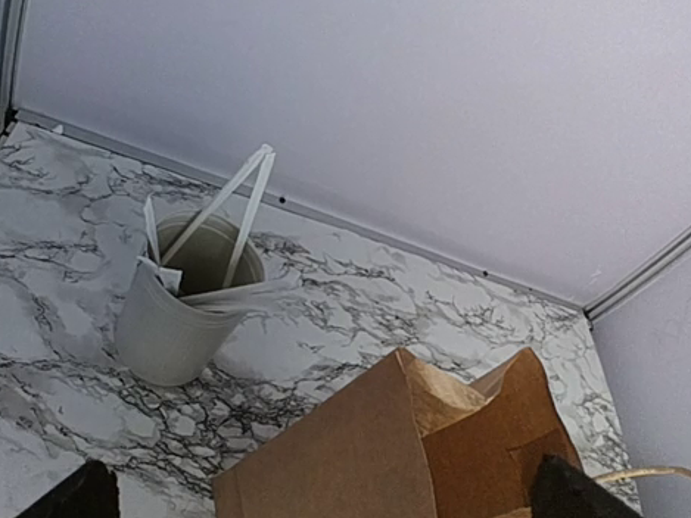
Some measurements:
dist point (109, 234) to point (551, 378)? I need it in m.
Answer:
0.733
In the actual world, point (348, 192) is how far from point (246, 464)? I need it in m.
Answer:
0.461
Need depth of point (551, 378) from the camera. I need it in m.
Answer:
0.809
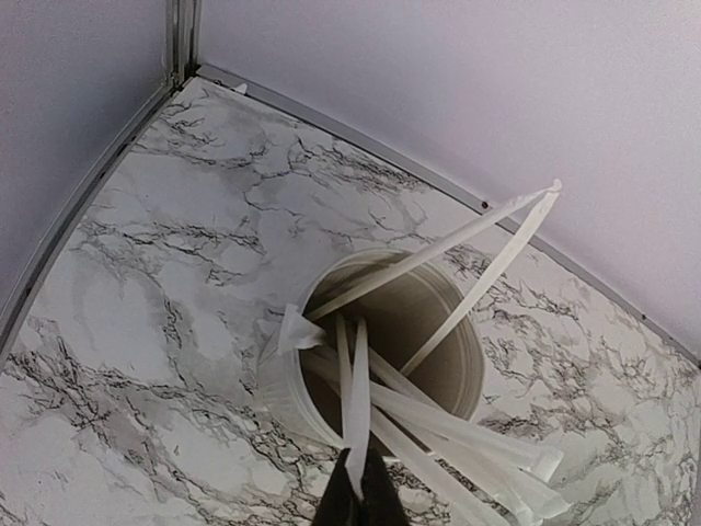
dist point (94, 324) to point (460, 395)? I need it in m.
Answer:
0.282
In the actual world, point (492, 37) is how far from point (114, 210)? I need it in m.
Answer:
0.383
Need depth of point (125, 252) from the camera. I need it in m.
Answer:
0.280
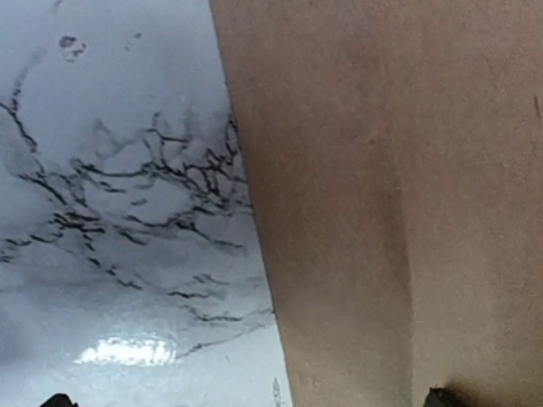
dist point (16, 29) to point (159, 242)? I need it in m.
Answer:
0.075
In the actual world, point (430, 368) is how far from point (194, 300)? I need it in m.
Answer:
0.076
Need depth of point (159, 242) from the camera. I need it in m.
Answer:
0.124
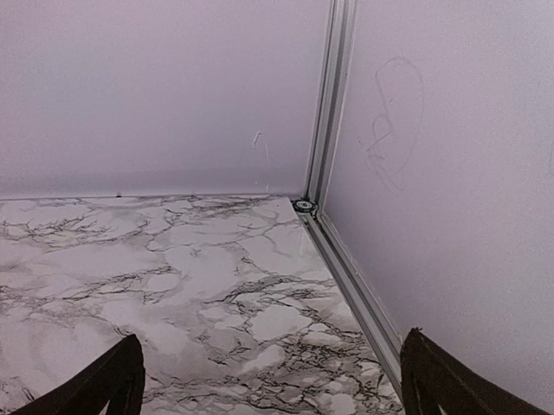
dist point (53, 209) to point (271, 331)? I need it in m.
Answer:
0.379
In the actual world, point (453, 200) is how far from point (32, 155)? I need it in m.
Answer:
0.607
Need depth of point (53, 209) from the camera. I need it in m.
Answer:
0.382
